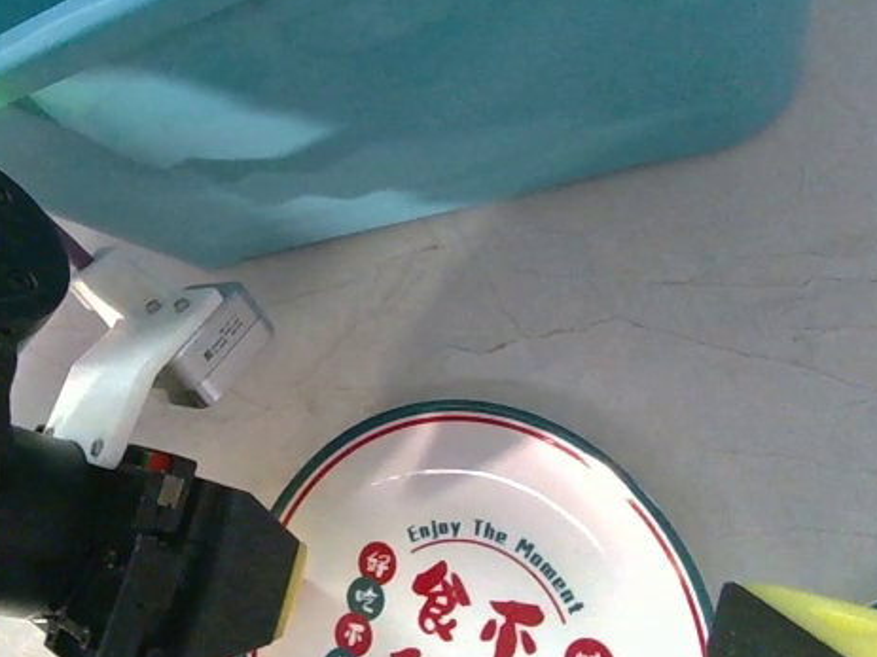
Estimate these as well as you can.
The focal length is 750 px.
Which way should the bin near x=305, y=67 slide to get farther from the centre of the photo, left or right?
left

With the camera turning rightward, would whatever is at the centre of the current view leave the shot earlier or later than the bin near x=305, y=67?
later

